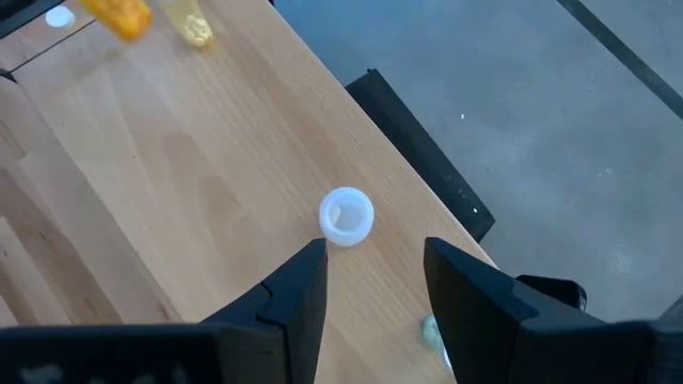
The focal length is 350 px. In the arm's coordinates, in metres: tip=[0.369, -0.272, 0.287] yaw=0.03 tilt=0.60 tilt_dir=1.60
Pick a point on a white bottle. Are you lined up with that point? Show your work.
White bottle: at (347, 217)
Where the gripper would land, going straight down: (362, 265)
Offset right in the image ≈ -0.011 m
Offset up in the image ≈ 0.024 m
Image right, in the arm's axes = (cos(yaw), sin(yaw)) = (cos(0.03), sin(0.03)) = (1.000, 0.030)
Image up, in the arm's axes = (-sin(yaw), cos(yaw)) = (-0.030, 1.000)
Move = offset right × image right + offset up × image up = -0.011 × (1.000, 0.030) + 0.024 × (-0.030, 1.000) = (-0.012, 0.024) m
New position = tip + move = (0.369, -0.272) + (-0.012, 0.024) = (0.357, -0.248) m
Distance to move = √((-0.012)² + 0.024²) = 0.027 m
Lined up (within 0.02 m)? 0.027 ≥ 0.02, so no
